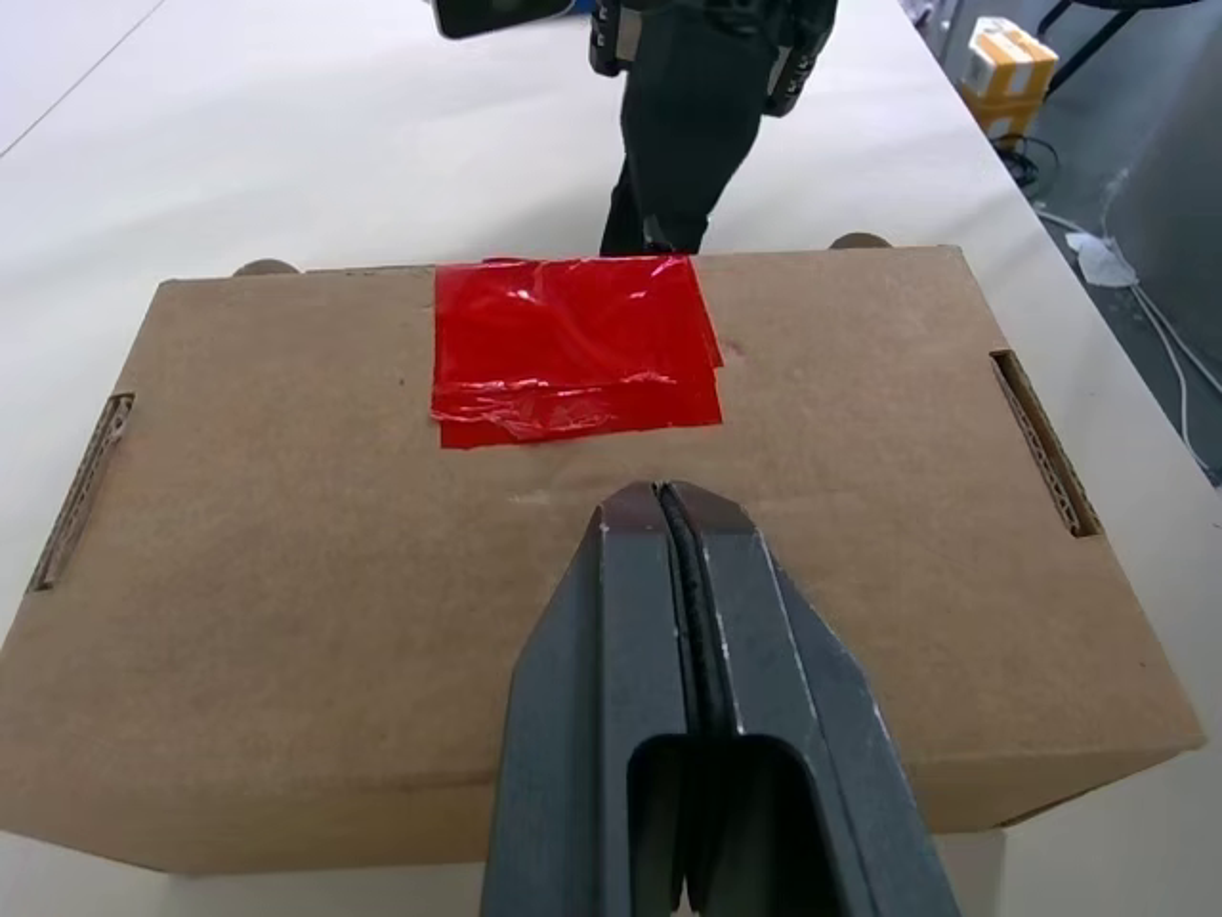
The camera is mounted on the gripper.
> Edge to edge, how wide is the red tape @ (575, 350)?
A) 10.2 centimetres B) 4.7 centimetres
B
